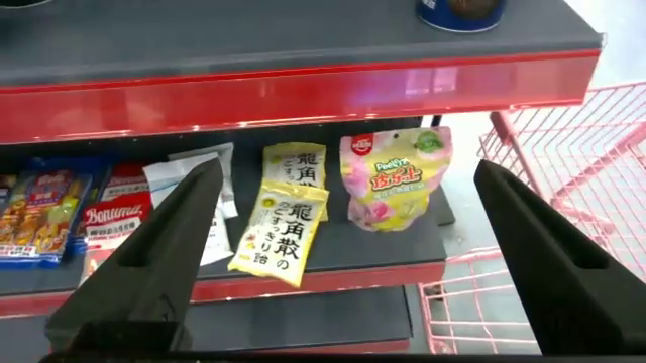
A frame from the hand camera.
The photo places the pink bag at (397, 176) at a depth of 51.8cm.
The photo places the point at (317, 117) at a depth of 23.8cm.
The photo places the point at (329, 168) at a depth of 68.6cm.
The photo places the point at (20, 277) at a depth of 56.8cm.
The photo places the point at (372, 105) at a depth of 23.8cm.
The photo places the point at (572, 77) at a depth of 23.9cm.
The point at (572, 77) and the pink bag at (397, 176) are 29.5cm apart.
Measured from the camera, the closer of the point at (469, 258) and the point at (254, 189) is the point at (254, 189).
